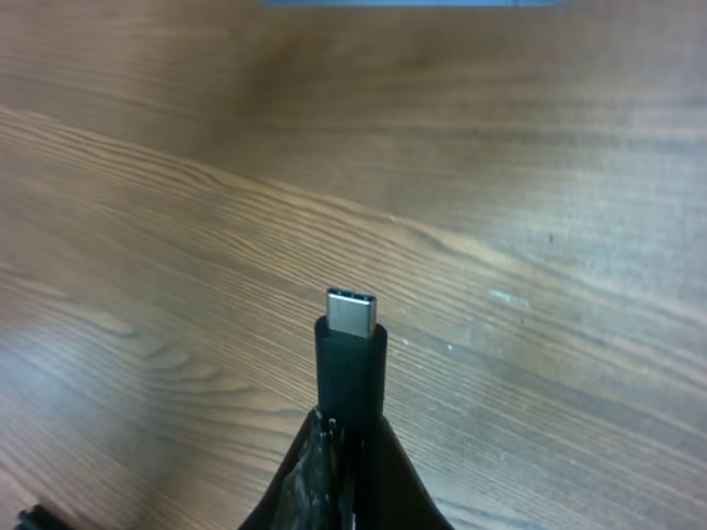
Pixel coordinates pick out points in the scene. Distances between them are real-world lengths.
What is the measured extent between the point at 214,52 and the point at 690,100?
36.8 cm

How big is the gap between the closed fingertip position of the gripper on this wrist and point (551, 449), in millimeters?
256

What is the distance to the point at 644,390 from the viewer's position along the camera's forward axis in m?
0.284

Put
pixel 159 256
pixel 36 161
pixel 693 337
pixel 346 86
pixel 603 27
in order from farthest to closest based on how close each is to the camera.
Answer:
pixel 36 161 → pixel 159 256 → pixel 346 86 → pixel 603 27 → pixel 693 337

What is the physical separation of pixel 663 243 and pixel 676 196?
0.029 metres

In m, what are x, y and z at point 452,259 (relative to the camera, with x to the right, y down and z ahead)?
(0.069, -0.004, 0.333)

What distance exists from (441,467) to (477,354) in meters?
0.083

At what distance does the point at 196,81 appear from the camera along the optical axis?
1.408 ft

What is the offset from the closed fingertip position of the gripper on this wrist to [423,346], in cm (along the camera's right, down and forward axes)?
(4.8, 2.3, 24.2)

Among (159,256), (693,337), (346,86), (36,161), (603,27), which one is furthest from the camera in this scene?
(36,161)

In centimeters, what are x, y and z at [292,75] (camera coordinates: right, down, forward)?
(-5.0, -15.6, 39.2)

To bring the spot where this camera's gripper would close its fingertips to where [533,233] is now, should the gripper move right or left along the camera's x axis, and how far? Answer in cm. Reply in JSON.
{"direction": "right", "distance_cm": 11.8}

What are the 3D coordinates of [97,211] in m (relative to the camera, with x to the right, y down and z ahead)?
(-0.249, -0.053, 0.466)

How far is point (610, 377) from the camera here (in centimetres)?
29.2

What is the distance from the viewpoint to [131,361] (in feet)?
1.440

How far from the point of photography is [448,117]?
340mm

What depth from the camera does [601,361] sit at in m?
0.294

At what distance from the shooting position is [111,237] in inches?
17.98

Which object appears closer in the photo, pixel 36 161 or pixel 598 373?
pixel 598 373

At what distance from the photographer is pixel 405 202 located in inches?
13.70

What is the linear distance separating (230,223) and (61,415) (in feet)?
0.880

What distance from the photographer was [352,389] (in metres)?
0.086

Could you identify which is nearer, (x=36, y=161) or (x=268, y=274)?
(x=268, y=274)

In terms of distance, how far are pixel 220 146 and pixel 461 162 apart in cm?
21.0

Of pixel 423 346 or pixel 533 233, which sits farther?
pixel 423 346

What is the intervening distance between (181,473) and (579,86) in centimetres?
43.1

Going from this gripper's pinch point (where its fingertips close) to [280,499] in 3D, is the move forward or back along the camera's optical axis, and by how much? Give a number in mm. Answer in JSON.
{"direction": "back", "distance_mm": 34}
